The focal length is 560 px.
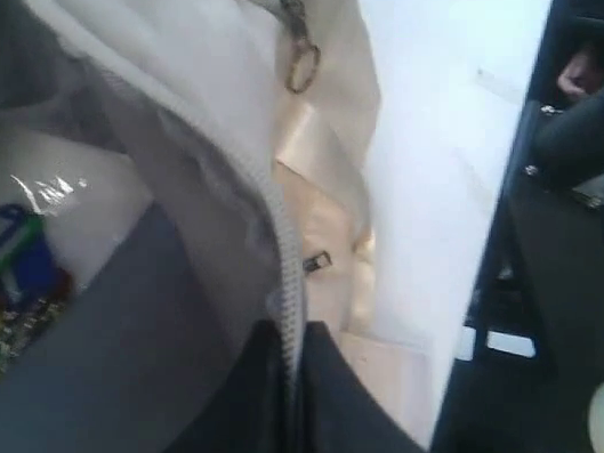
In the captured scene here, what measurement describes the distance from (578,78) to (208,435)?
0.707 m

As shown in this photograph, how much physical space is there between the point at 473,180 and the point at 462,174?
1.1 cm

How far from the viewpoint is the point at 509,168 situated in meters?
0.545

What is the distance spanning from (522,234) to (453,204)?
8.6 cm

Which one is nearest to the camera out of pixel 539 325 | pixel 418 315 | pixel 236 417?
pixel 236 417

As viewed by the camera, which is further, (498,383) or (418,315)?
(498,383)

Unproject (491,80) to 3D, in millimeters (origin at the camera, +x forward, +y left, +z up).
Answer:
(574, -191, 148)

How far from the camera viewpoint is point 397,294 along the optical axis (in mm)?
469

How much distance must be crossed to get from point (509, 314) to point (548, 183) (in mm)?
152

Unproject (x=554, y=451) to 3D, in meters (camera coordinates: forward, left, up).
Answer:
(0.450, -0.194, -0.173)

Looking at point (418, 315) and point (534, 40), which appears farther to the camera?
point (534, 40)

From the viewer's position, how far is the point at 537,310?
1.877 ft

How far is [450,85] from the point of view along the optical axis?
559mm

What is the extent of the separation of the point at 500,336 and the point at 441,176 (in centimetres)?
23.5

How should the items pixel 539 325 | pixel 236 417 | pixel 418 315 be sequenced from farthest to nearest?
pixel 539 325 > pixel 418 315 > pixel 236 417

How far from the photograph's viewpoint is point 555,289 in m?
0.571

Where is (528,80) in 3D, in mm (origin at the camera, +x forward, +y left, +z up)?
(588, -232, 151)

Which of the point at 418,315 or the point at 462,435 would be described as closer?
the point at 418,315

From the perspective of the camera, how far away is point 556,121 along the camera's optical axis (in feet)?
1.736

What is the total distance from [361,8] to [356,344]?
0.332m

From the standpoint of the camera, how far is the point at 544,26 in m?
0.620

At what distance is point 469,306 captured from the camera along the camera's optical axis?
1.598ft

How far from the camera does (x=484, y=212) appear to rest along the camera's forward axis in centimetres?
51.9
